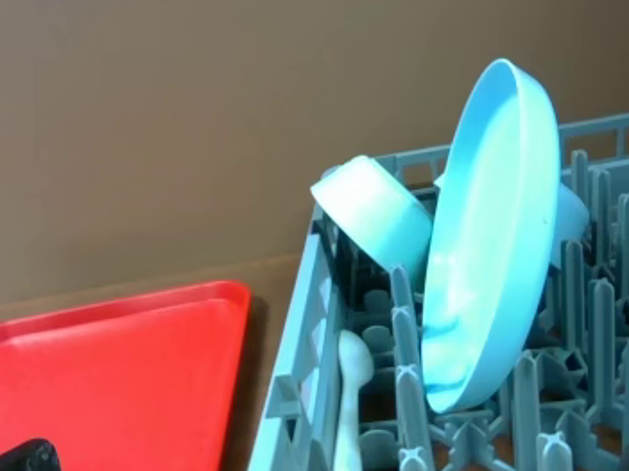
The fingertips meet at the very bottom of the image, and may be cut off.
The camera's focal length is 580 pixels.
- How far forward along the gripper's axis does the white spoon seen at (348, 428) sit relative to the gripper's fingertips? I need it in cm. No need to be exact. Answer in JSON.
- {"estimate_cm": 18}
